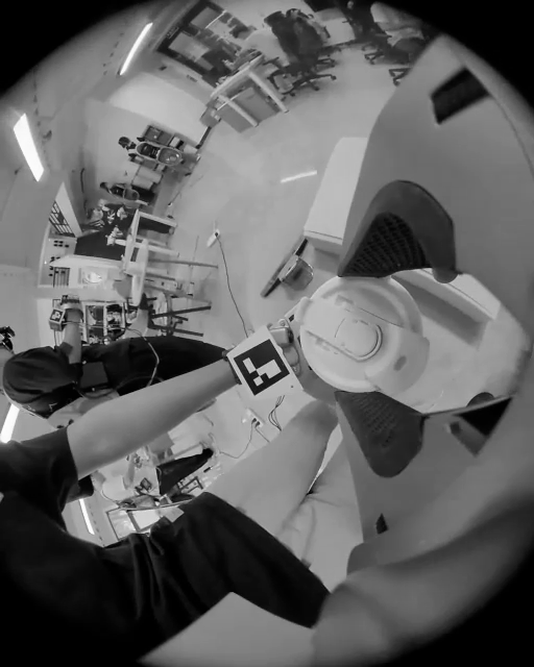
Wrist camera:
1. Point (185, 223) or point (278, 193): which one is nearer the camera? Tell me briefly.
That's point (278, 193).
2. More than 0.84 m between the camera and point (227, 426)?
Yes.
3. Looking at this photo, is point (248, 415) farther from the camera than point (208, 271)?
No.
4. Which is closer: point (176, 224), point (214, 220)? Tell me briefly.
Point (214, 220) is closest.
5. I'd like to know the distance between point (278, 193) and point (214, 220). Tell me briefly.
Close to 0.92 m.
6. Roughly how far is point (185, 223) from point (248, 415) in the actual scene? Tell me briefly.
Close to 2.93 m.
